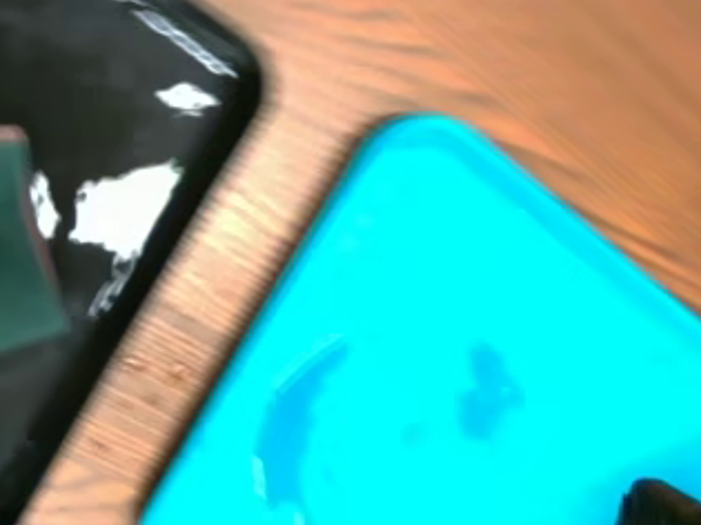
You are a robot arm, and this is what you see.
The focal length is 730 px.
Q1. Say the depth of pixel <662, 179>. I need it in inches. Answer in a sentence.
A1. From where the picture was taken, pixel <662, 179> is about 19.7 in away.

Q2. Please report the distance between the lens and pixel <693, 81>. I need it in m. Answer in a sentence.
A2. Pixel <693, 81> is at a depth of 0.500 m.

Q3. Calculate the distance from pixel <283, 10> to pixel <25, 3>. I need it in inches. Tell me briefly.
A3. Straight-line distance, pixel <283, 10> to pixel <25, 3>: 4.9 in.

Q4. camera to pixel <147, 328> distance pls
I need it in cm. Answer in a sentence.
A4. Pixel <147, 328> has a depth from the camera of 35.9 cm.

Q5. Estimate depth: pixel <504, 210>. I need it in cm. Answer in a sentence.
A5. From the lens, pixel <504, 210> is about 44.1 cm away.

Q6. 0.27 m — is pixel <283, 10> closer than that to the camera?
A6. No

